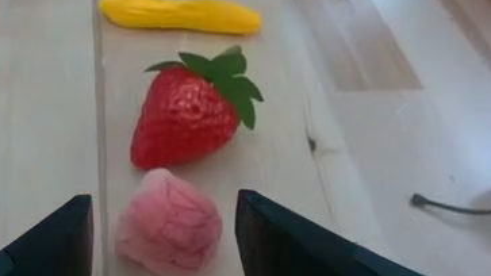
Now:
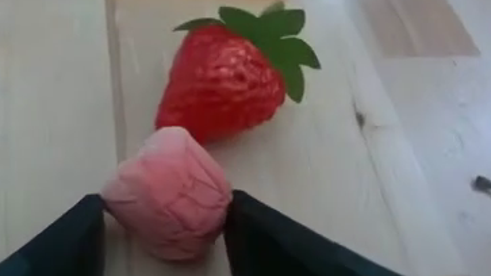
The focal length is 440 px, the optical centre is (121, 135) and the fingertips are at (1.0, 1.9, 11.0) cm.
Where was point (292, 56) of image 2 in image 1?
[242, 91]
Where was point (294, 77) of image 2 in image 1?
[245, 109]
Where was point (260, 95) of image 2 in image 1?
[213, 124]
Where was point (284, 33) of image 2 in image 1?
[234, 72]
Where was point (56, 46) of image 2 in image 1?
[50, 85]
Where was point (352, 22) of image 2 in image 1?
[309, 60]
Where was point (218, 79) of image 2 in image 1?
[177, 110]
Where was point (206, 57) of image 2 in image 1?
[168, 93]
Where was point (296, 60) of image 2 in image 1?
[247, 94]
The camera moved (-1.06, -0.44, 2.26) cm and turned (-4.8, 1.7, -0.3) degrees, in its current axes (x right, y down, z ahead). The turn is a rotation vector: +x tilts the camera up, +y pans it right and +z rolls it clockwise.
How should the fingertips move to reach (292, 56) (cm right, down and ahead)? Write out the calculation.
Match in image 1: (242, 91)
Lens distortion: small
With the camera's turn undone = (242, 91) rotated by (4.8, -1.7, 0.3) degrees = (230, 54)
Parallax in x = 230 - 292 = -62 px
Pixels from centre = 230 - 121 = 109 px
Depth = (focal length × move right - pixels from centre × move ahead) / parallax = (440 × (-1.06) - 109 × 2.26) / (-62) = (-466.4 - 246.34) / (-62) = -712.74 / (-62) = 11.5 cm
Right of the camera = (x - centre x) × depth / focal length = (292 - 121) × 11.5 / 440 = 4.5 cm
Down from the camera = (y - centre y) × depth / focal length = (56 - 135) × 11.5 / 440 = -2.1 cm
From the fingertips = (right, down, depth) - fingertips = (4.5, -2.1, 11.5) - (1.0, 1.9, 11.0) = (3.5, -4.0, 0.5) cm
Would closing now pinch that exact spot? no
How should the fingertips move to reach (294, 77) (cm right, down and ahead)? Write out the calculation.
Match in image 1: (245, 109)
Lens distortion: small
With the camera's turn undone = (245, 109) rotated by (4.8, -1.7, 0.3) degrees = (232, 73)
Parallax in x = 232 - 294 = -62 px
Pixels from centre = 232 - 121 = 111 px
Depth = (focal length × move right - pixels from centre × move ahead) / parallax = (440 × (-1.06) - 111 × 2.26) / (-62) = (-466.4 - 250.86) / (-62) = -717.26 / (-62) = 11.6 cm
Right of the camera = (x - centre x) × depth / focal length = (294 - 121) × 11.6 / 440 = 4.6 cm
Down from the camera = (y - centre y) × depth / focal length = (77 - 135) × 11.6 / 440 = -1.5 cm
From the fingertips = (right, down, depth) - fingertips = (4.6, -1.5, 11.6) - (1.0, 1.9, 11.0) = (3.6, -3.4, 0.6) cm
Would closing now pinch that exact spot? no
